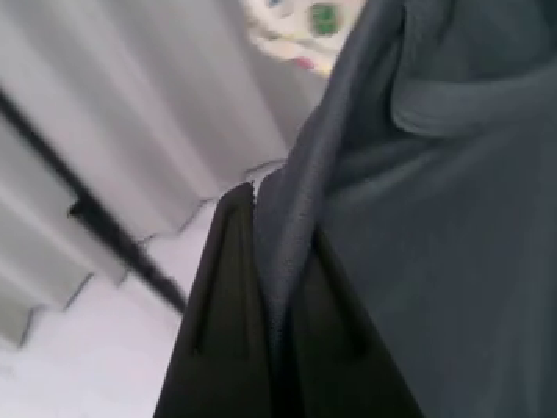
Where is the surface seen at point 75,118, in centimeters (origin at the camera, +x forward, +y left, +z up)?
(118.6, 49.3, 22.1)

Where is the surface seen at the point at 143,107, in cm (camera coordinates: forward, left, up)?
(127.2, 34.8, 26.1)

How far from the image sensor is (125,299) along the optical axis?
4.733 ft

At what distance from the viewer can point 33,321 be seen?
1.487m

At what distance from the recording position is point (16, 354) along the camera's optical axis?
1.433 m

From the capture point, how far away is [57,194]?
4.204 feet

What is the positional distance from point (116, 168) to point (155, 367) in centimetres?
53.4

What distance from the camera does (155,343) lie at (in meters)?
1.323

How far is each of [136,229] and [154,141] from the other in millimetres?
284

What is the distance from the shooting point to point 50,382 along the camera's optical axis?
1343 mm

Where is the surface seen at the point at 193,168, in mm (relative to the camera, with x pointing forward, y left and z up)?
(1448, 248, 117)

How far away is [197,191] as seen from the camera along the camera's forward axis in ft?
5.052

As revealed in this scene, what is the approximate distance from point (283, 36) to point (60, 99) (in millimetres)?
643

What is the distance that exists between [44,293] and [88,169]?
0.437 meters

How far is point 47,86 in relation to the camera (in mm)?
1106

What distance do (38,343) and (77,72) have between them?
82.1 centimetres

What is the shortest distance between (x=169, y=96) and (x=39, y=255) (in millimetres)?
589

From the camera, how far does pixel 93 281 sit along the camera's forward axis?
4.983 ft
